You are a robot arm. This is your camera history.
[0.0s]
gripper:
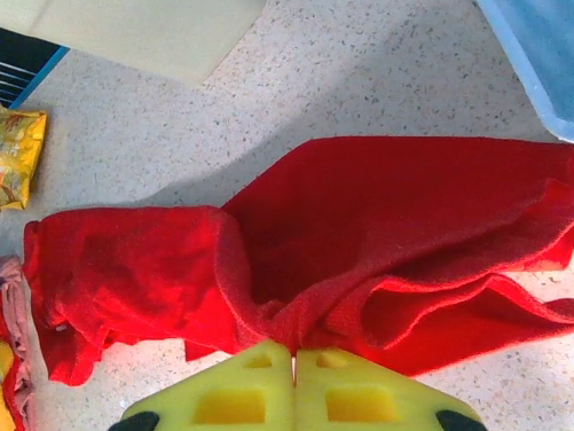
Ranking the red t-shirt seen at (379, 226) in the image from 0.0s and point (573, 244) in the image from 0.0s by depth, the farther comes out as the red t-shirt seen at (379, 226) in the image from 0.0s.
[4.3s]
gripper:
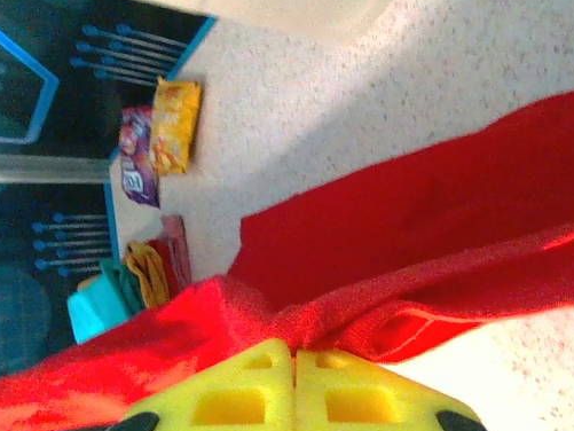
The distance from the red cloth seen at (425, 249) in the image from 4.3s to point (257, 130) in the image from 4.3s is 10.2 inches.
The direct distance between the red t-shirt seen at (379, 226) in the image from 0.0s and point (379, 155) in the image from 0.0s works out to 1.8 inches.
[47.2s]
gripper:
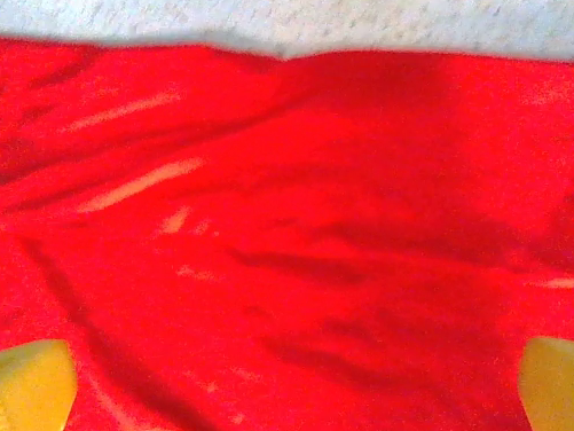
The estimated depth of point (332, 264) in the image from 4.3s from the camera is 15.0 inches.
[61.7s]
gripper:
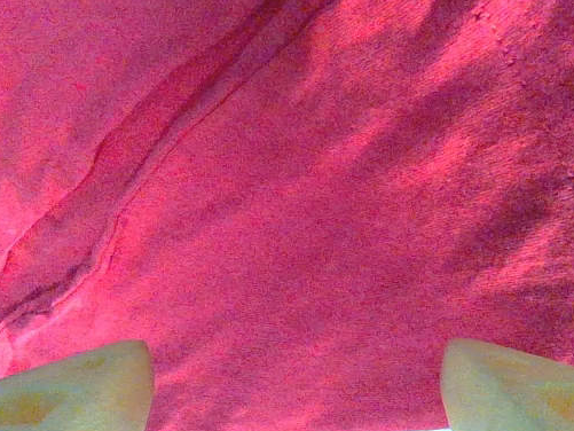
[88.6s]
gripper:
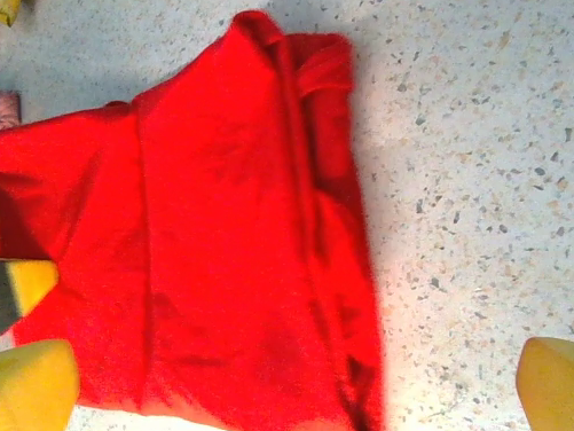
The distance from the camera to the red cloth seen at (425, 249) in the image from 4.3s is 12.4 inches.
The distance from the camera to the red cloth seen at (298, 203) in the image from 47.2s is 9.7 inches.
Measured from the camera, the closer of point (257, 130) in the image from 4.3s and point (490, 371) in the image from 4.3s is point (490, 371) in the image from 4.3s.
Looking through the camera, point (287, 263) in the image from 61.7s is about 5.5 inches away.
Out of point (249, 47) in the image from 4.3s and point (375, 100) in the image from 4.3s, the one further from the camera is point (249, 47) in the image from 4.3s.
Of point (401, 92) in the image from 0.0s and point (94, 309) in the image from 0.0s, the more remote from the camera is point (94, 309) in the image from 0.0s.
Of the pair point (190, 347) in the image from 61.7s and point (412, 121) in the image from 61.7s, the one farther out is point (190, 347) in the image from 61.7s.
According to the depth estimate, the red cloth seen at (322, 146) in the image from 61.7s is 4.7 inches from the camera.
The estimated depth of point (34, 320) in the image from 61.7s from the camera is 10.3 inches.
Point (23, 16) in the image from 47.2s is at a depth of 11.1 inches.
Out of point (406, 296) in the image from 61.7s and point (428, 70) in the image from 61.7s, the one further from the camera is point (406, 296) in the image from 61.7s.
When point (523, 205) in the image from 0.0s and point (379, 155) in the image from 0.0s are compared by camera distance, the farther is point (379, 155) in the image from 0.0s.
